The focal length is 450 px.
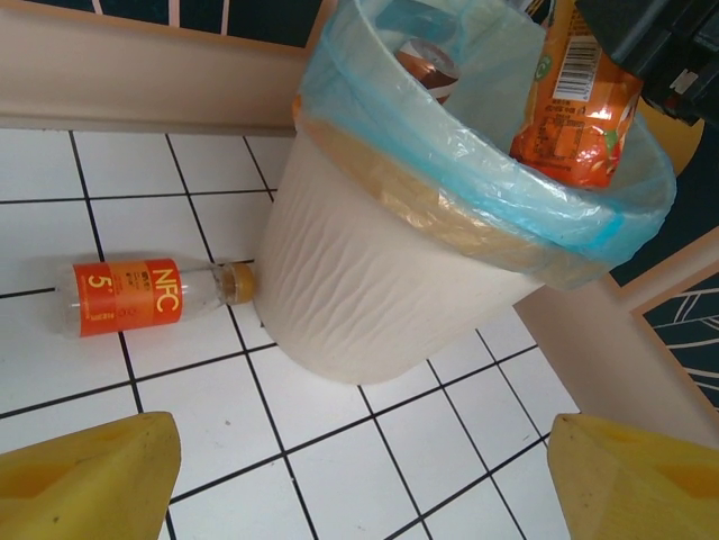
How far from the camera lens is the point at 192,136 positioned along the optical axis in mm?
554

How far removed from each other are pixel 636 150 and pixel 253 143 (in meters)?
0.45

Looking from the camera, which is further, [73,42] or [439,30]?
[73,42]

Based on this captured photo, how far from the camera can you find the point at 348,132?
24.8cm

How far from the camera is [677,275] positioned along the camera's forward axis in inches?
20.78

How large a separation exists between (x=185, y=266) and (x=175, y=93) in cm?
24.7

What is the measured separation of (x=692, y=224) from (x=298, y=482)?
1.692 feet

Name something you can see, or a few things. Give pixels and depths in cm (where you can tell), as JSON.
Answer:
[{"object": "light-blue bag", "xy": [472, 191], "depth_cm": 22.5}, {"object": "clear NFC bottle", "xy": [124, 298]}]

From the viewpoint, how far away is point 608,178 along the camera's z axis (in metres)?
0.26

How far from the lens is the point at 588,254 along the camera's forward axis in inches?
10.04

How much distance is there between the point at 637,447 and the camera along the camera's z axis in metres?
0.07

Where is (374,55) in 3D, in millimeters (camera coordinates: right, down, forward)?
(9, -111, 226)

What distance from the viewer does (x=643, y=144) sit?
1.111ft

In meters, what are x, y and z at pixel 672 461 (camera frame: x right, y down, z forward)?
(0.050, 0.030, 0.070)

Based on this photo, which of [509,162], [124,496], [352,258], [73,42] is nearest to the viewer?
[124,496]

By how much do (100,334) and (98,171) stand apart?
205mm

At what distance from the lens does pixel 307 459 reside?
1.285 feet

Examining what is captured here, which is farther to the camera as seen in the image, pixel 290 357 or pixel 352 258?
pixel 290 357
